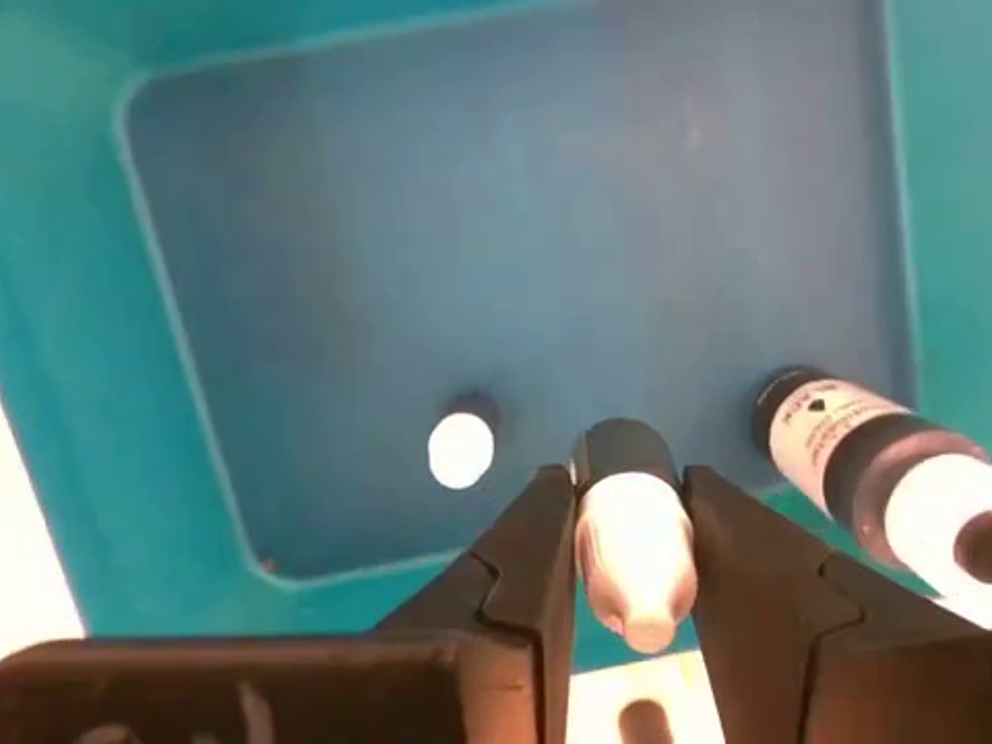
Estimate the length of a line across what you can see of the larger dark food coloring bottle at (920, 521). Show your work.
True span ≈ 3.3 cm
Opposite edges: (897, 567), (964, 437)
Span in pixels = √((964 − 897)² + (567 − 437)²) = 146 px
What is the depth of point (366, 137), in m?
0.20
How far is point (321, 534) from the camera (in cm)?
22.2
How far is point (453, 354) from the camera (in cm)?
21.4
